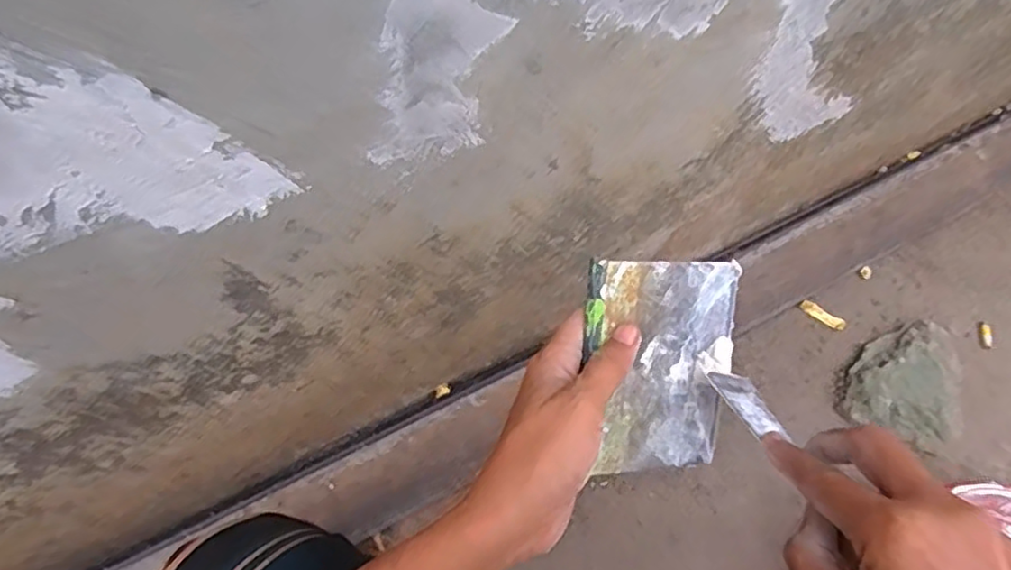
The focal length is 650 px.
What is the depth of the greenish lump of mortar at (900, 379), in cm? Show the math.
Opposite edges: (925, 320), (925, 453)
True size ≈ 14.2 cm
Size in the image = 453 - 320 = 133 px
Distance = focal length * true size / size in the image = 650 * 14.2 / 133 = 69.4 cm
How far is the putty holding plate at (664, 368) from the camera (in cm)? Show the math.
Opposite edges: (661, 260), (661, 467)
True size ≈ 11.2 cm
Size in the image = 467 - 260 = 207 px
Distance = focal length * true size / size in the image = 650 * 11.2 / 207 = 35.2 cm
